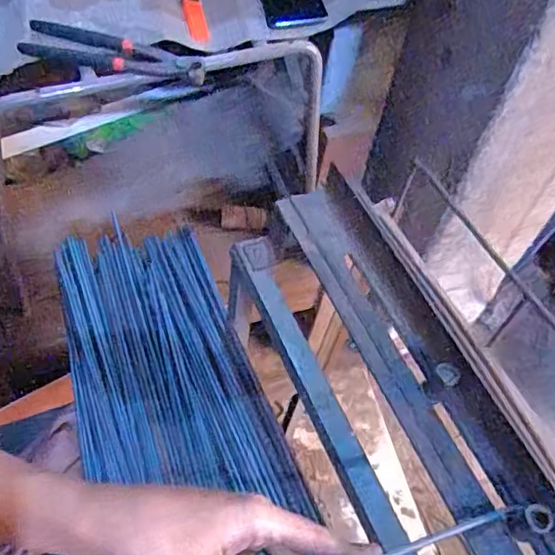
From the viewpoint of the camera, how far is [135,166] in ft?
3.439

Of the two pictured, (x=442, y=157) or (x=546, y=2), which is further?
(x=442, y=157)

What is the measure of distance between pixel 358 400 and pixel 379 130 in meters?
0.617

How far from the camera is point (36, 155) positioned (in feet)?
3.318

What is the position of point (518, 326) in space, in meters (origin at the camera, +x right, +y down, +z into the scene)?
(0.551, 0.115, 1.385)

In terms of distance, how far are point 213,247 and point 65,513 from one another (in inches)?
31.55

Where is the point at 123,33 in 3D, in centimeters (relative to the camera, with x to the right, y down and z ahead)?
(-18.9, -29.5, 65.5)

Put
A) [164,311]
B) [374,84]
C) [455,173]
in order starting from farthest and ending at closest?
1. [374,84]
2. [455,173]
3. [164,311]

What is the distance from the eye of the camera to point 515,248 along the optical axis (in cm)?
105.4

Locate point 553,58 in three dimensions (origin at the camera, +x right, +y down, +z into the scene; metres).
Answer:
(0.327, -0.265, 0.729)

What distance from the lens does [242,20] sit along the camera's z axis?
2.423 feet

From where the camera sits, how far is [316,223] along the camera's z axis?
0.506 m

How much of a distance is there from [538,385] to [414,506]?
0.424m

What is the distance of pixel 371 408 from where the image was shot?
1.270 meters

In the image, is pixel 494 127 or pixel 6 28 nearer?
pixel 6 28

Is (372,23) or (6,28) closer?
(6,28)

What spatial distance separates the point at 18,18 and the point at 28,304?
44.2cm

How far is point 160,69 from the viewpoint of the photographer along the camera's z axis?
633 mm

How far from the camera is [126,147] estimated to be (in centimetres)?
106.2

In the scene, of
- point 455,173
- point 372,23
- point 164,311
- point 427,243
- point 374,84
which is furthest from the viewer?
point 374,84

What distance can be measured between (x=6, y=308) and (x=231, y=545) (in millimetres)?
715

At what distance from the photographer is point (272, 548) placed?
1.053ft

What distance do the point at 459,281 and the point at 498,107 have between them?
411mm
